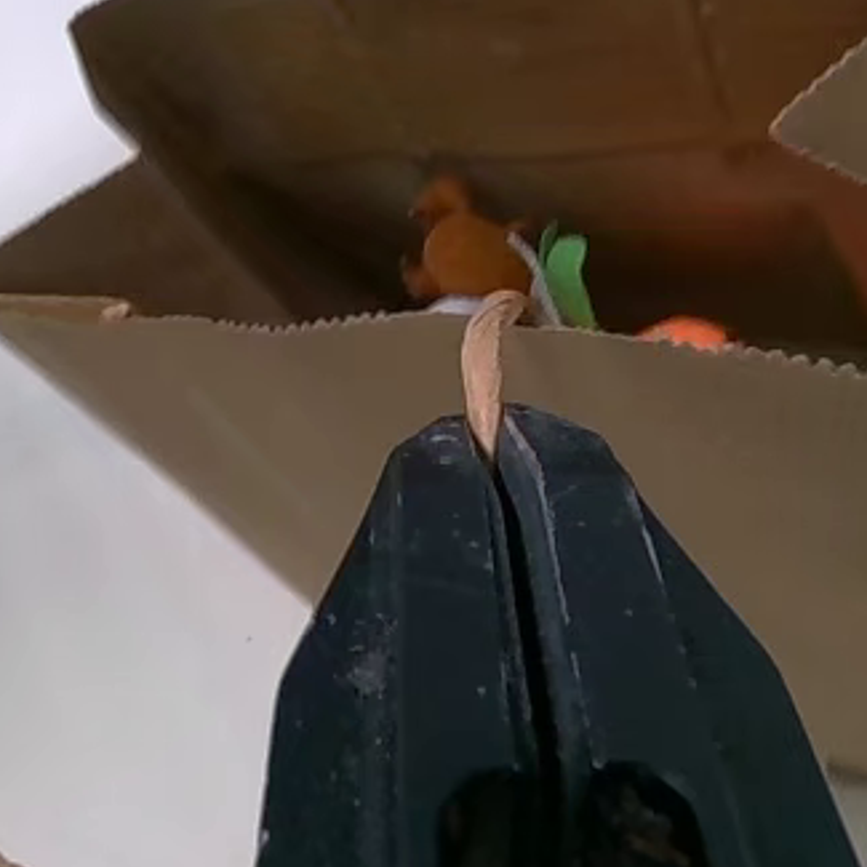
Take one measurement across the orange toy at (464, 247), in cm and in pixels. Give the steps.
Actual span ≈ 3.2 cm
Endpoints: (457, 180), (469, 294)
Apparent span = √((469 - 457)² + (294 - 180)²) = 115 px
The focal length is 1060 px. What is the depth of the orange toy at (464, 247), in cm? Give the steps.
Depth = focal length · actual span / apparent span = 1060 · 3.2 / 115 = 29.5 cm
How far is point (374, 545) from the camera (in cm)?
7.2
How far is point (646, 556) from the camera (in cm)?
7.1
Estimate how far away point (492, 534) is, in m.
0.073
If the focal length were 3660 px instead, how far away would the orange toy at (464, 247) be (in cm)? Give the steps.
Depth = focal length · actual span / apparent span = 3660 · 3.2 / 115 = 101.8 cm
